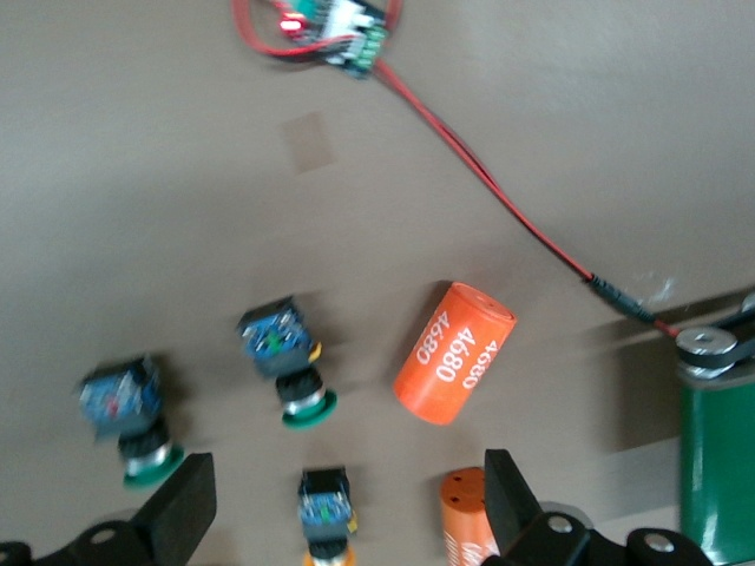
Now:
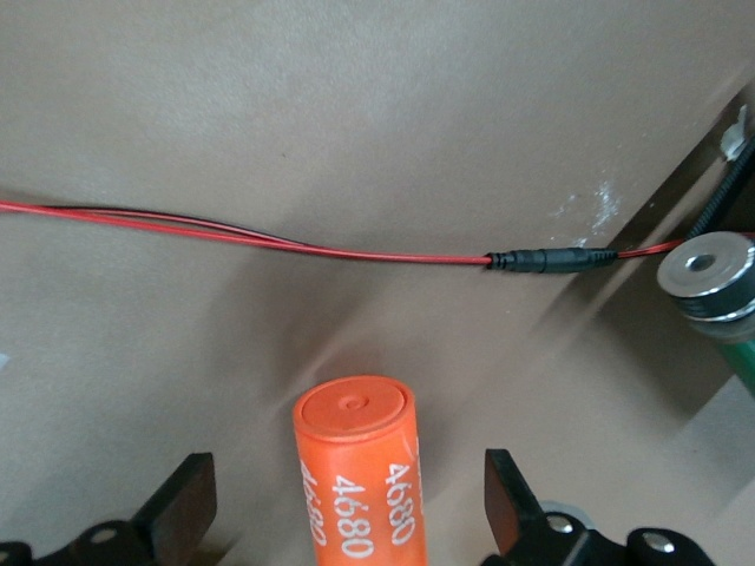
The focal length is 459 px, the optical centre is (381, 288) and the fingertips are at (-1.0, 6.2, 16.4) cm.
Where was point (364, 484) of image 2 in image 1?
[476, 341]
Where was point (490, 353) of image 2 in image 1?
[551, 329]
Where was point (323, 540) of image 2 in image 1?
[426, 360]
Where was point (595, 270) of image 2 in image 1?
[635, 322]
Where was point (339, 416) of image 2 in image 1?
[478, 300]
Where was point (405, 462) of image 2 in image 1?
[497, 345]
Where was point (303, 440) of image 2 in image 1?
[456, 299]
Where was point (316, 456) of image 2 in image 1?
[460, 311]
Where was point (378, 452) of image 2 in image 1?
[493, 329]
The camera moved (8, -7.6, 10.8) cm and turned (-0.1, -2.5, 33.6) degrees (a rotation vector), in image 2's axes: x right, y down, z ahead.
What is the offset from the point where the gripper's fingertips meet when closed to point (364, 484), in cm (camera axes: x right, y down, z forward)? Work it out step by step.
Same point in image 1: (476, 341)
Lens distortion: small
With the camera's turn undone = (476, 341) rotated by (0.1, 2.5, -33.6) degrees = (509, 273)
Shift in y = 273 - 484 = -211 px
Pixels from centre = 273 - 288 = -15 px
Depth = (focal length * move down - pixels from centre * move ahead) / shift = (459 * (-7.6) - (-15) * 10.8) / (-211) = (-3488.4 - (-162)) / (-211) = -3326.4 / (-211) = 15.8 cm
Right of the camera = (x - centre x) * depth / focal length = (364 - 381) * 15.8 / 459 = -0.6 cm
Down from the camera = (y - centre y) * depth / focal length = (484 - 288) * 15.8 / 459 = 6.7 cm
Offset = (right, down, depth) - fingertips = (-0.6, 6.7, 15.8) - (-1.0, 6.2, 16.4) = (0.4, 0.5, -0.6) cm
If I closed now, would that point be between the fingertips? yes
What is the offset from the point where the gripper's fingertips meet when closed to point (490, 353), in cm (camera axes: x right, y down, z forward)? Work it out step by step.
Same point in image 1: (551, 329)
Lens distortion: small
With the camera's turn undone = (551, 329) rotated by (0.1, 2.5, -33.6) degrees = (567, 220)
Shift in y = 220 - 353 = -133 px
Pixels from centre = 220 - 288 = -68 px
Depth = (focal length * move down - pixels from centre * move ahead) / shift = (459 * (-7.6) - (-68) * 10.8) / (-133) = (-3488.4 - (-734.4)) / (-133) = -2754 / (-133) = 20.7 cm
Right of the camera = (x - centre x) * depth / focal length = (490 - 381) * 20.7 / 459 = 4.9 cm
Down from the camera = (y - centre y) * depth / focal length = (353 - 288) * 20.7 / 459 = 2.9 cm
Offset = (right, down, depth) - fingertips = (4.9, 2.9, 20.7) - (-1.0, 6.2, 16.4) = (5.9, -3.3, 4.3) cm
If I closed now, would that point be between the fingertips? no
